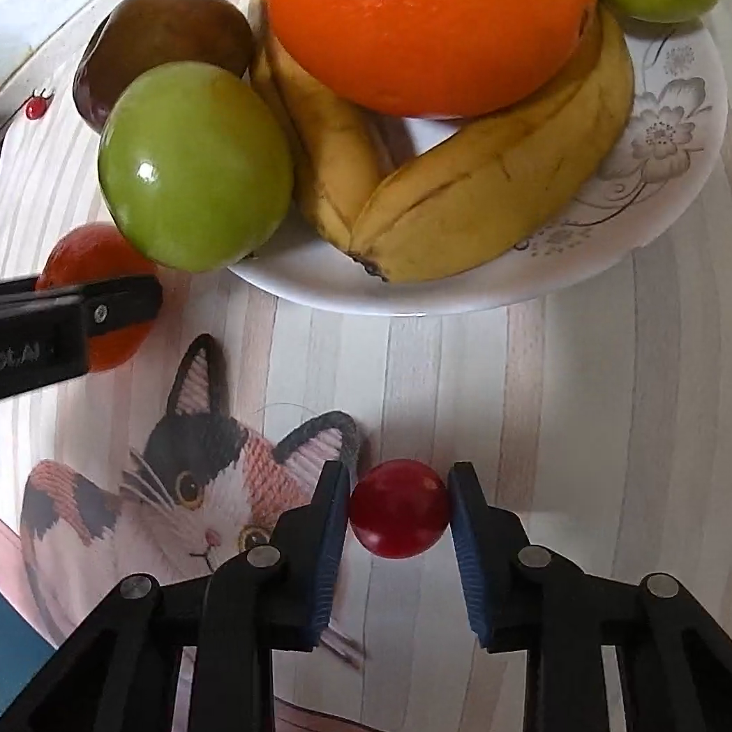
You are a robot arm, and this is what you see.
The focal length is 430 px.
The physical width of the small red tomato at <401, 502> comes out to 2.7 cm.
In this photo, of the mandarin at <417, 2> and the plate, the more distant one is the plate.
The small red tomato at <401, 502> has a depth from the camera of 10.4 cm.
